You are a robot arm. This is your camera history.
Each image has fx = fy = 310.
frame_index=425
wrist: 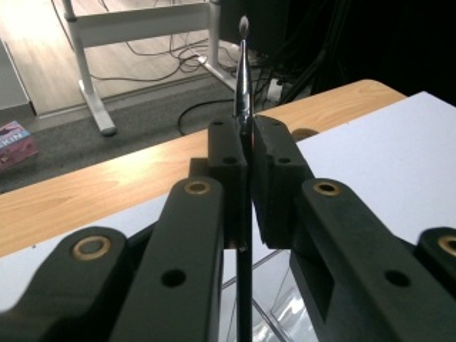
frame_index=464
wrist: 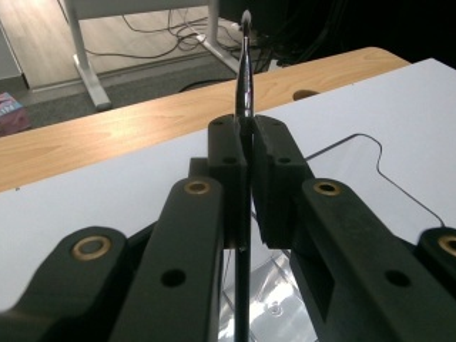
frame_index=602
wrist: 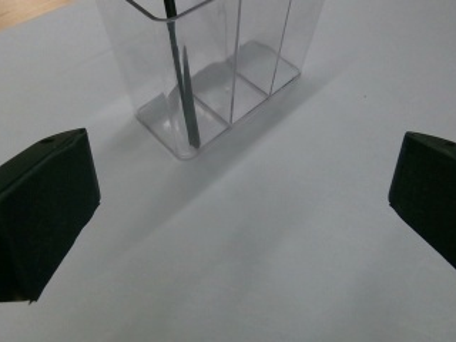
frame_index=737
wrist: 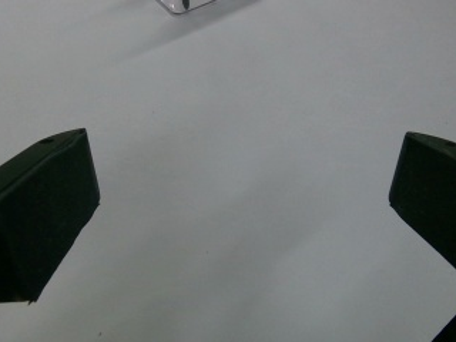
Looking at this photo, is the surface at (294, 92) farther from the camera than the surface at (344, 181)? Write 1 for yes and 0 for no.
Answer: 1
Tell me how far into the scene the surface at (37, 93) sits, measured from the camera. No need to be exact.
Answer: 0.2 m
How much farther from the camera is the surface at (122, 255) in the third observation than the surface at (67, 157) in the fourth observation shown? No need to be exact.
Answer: 0.1 m
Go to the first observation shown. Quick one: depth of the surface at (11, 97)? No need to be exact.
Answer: 1.4 m
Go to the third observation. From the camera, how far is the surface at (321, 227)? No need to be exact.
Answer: 0.2 m
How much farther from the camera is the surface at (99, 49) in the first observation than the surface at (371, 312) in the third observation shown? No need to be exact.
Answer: 1.9 m
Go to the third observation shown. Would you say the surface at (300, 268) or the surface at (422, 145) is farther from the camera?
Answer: The surface at (300, 268)
